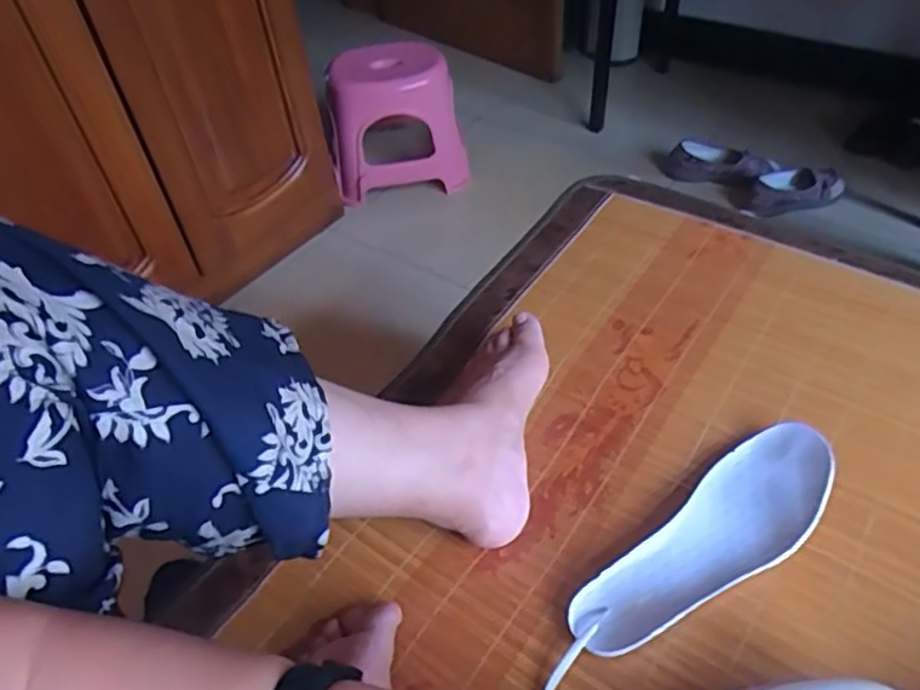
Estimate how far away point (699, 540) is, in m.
0.523
